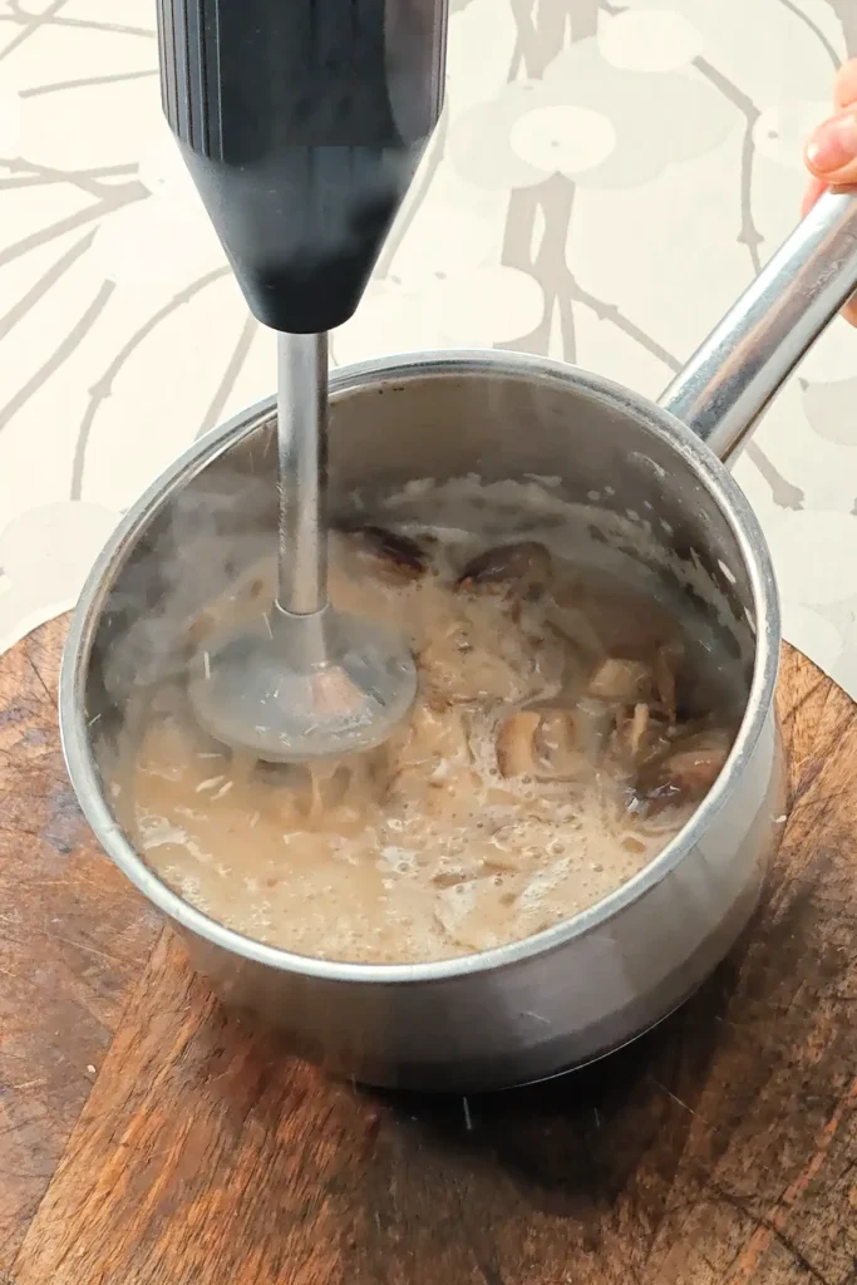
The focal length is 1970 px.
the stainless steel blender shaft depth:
18.0 inches
